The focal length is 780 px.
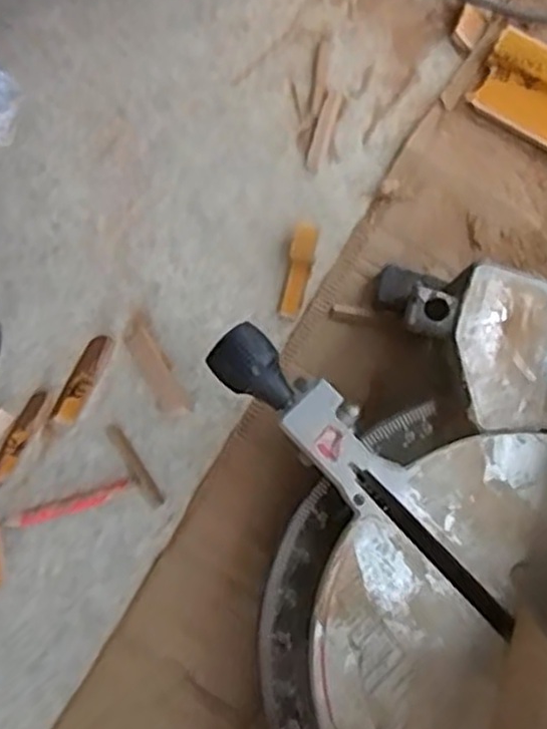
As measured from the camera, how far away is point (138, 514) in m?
0.540

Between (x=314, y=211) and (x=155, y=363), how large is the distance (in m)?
0.165

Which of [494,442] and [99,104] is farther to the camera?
[99,104]

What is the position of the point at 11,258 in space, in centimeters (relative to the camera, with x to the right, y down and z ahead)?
(-19.2, -7.8, 57.8)

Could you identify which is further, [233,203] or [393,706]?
[233,203]

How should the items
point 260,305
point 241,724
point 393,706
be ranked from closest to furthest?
point 393,706
point 241,724
point 260,305

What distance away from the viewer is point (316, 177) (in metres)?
0.592

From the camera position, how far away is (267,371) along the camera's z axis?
470 millimetres

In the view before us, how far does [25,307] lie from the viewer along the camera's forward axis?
1.878 ft

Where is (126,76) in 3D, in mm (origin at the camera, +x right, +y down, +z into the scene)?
(-115, -226, 610)

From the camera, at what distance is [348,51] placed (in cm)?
61.1

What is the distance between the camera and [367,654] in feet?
1.472

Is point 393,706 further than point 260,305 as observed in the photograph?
No

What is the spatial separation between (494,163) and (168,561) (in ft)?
1.238

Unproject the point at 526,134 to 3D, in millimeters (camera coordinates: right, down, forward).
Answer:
(192, -175, 582)

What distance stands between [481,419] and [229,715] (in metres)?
0.255

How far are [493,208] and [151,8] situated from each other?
0.314 metres

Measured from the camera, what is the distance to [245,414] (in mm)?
548

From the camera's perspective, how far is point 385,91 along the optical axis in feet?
1.987

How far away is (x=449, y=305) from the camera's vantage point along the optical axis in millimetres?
490

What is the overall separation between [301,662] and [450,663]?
3.48 inches

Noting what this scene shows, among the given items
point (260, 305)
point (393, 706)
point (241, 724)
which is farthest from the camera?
point (260, 305)

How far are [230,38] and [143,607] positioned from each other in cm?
43.1
